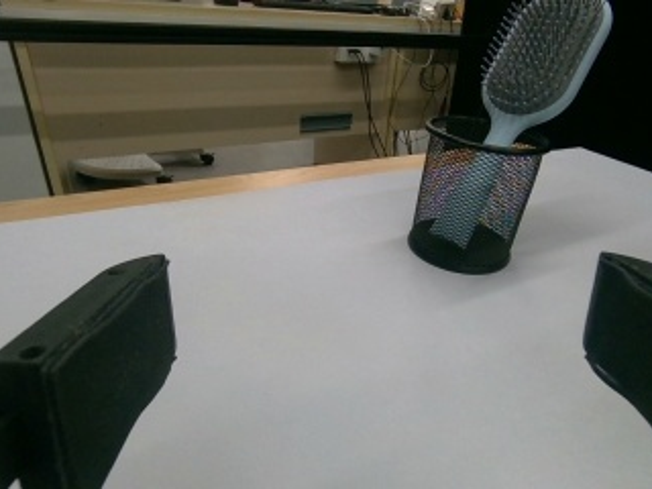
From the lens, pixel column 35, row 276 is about 29.4 centimeters away.
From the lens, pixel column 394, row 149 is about 178.7 centimeters away.
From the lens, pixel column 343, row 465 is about 18.9 centimeters away.
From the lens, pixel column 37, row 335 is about 6.3 centimeters away.
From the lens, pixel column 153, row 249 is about 33.2 centimeters away.
